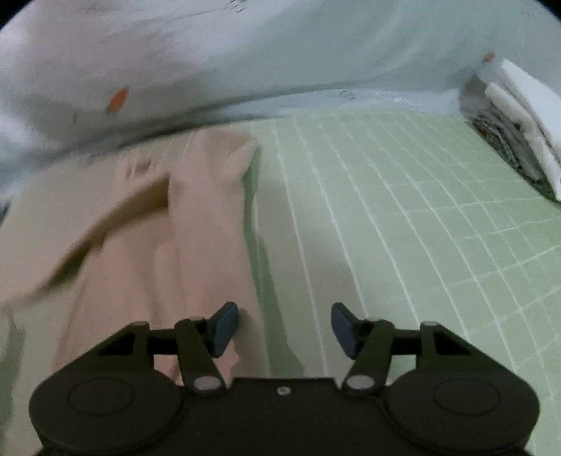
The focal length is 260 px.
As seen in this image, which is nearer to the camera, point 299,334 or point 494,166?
point 299,334

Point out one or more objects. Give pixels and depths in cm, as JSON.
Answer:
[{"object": "mat", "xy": [403, 210], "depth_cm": 25.0}]

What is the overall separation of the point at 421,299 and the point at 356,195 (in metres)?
0.13

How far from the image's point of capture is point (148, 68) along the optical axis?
336mm

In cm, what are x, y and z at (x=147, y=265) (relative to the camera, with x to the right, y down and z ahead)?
(-12.2, 2.0, 20.6)

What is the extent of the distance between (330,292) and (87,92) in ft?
1.80

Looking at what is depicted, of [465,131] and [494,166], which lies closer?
[494,166]

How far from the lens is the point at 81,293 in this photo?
18.1 cm

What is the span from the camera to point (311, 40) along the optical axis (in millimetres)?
360

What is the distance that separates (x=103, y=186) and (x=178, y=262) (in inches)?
11.12

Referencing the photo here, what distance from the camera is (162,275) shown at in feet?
0.67

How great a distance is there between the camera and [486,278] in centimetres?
18.4

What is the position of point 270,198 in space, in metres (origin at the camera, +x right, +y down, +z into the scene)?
(-0.018, -0.048, 0.279)

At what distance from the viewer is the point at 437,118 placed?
42.5cm

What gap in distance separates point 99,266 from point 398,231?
0.947 ft

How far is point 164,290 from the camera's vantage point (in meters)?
0.20

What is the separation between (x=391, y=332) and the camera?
0.08 meters
